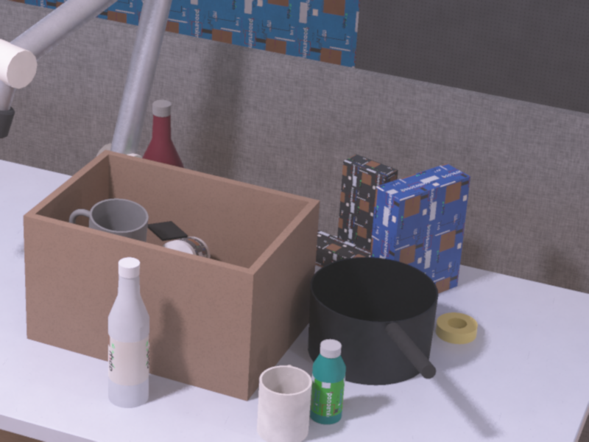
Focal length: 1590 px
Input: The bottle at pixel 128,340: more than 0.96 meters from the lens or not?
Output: yes
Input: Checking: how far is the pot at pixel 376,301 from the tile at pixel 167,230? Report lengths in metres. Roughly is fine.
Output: approximately 0.4 meters
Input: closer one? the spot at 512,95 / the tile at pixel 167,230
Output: the tile at pixel 167,230
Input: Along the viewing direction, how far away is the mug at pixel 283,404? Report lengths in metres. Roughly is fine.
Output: approximately 2.3 meters
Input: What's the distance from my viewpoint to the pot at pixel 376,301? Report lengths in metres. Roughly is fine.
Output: approximately 2.6 meters
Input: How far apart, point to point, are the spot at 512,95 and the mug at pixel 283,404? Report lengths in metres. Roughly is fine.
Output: approximately 2.2 meters
